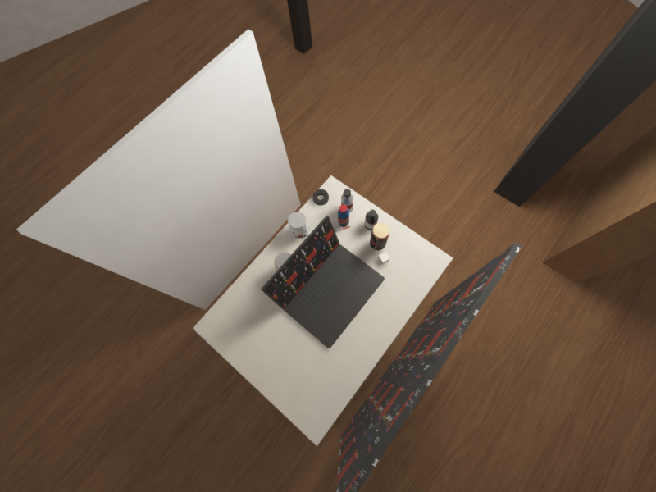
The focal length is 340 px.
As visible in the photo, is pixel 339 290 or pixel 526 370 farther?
pixel 526 370

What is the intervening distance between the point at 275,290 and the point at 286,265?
104mm

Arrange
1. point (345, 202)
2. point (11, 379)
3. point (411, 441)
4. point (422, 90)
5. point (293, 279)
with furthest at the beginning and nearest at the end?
point (422, 90)
point (11, 379)
point (411, 441)
point (345, 202)
point (293, 279)

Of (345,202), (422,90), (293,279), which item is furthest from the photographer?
(422,90)

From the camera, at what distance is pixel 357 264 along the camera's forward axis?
1.34 metres

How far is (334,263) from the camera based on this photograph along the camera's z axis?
134.7 cm

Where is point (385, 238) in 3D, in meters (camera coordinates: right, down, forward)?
(0.215, -0.029, 1.258)

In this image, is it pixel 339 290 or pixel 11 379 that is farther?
pixel 11 379

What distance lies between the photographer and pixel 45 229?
91.1 centimetres

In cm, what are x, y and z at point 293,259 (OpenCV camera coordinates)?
(-12.0, 4.6, 116.3)

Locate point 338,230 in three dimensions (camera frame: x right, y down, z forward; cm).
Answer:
(4.2, -6.3, 140.0)

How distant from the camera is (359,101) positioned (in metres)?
2.46

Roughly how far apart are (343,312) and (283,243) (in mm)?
378

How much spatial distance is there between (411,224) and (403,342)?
0.72m

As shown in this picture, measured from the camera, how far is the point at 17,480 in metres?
1.74

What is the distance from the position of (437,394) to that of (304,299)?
3.285 feet

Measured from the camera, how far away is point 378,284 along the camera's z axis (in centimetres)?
130.9

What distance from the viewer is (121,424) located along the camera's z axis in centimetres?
181.0

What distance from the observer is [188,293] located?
172.1 cm

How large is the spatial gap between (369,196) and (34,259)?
2.19 meters

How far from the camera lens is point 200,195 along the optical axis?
1.34 metres

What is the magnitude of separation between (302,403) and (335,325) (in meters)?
0.29

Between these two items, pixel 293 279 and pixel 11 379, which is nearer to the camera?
pixel 293 279
